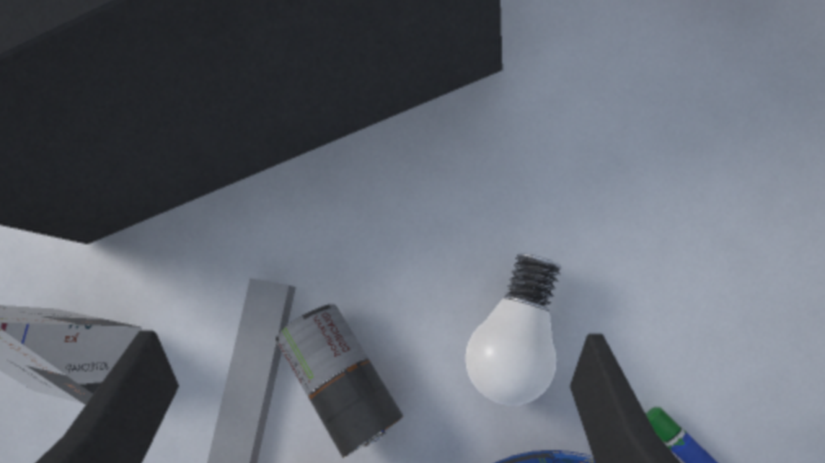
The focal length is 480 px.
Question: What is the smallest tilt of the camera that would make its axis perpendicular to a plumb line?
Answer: 73 degrees

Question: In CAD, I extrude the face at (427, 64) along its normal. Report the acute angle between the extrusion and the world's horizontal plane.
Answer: 0 degrees

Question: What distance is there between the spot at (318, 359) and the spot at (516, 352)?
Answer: 6.8 cm

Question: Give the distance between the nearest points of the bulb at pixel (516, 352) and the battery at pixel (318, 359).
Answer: 2.9 cm

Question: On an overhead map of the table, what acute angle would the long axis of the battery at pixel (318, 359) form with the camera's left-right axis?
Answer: 57 degrees

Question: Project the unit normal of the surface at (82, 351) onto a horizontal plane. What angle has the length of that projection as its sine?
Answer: 90 degrees

